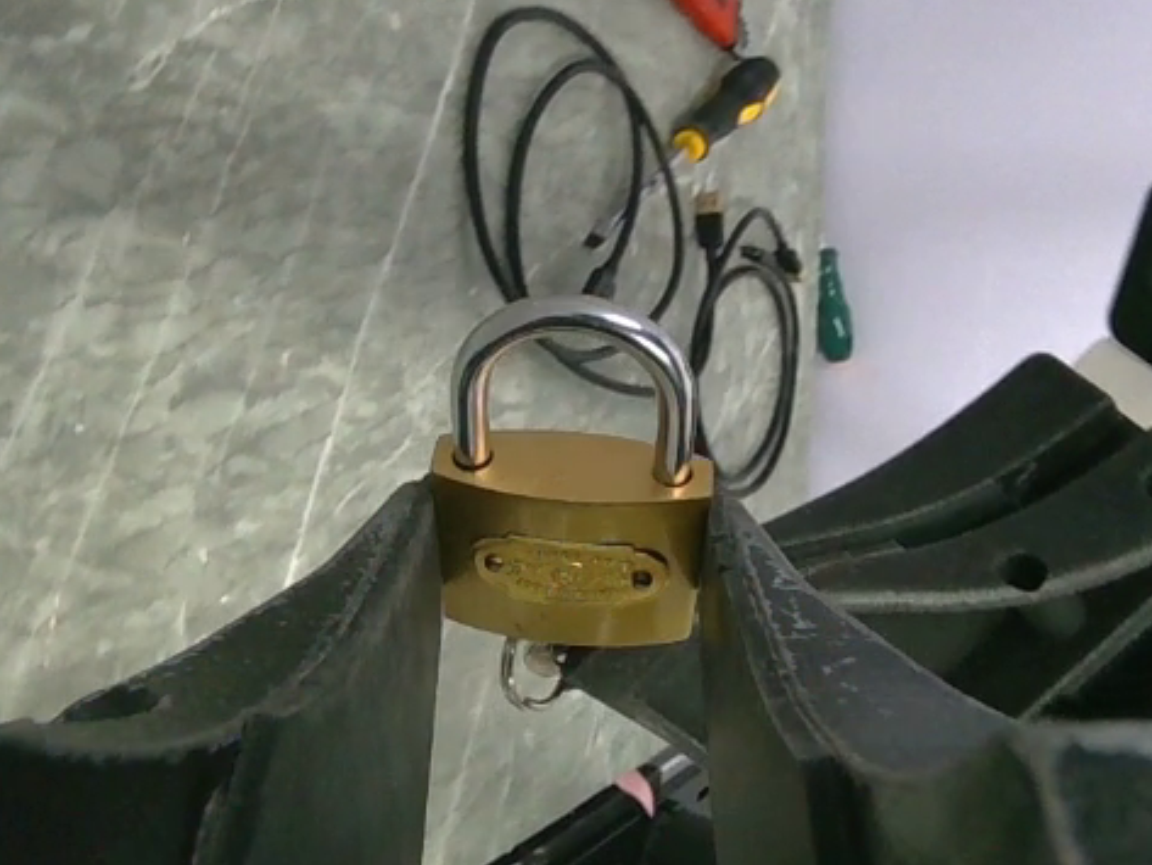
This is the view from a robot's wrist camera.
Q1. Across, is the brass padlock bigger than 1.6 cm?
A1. yes

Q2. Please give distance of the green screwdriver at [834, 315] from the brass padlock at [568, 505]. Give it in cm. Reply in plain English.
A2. The real-world distance between the green screwdriver at [834, 315] and the brass padlock at [568, 505] is approximately 67.5 cm.

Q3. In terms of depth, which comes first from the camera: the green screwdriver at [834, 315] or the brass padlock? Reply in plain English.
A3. Of the green screwdriver at [834, 315] and the brass padlock, the shallower in depth is the brass padlock.

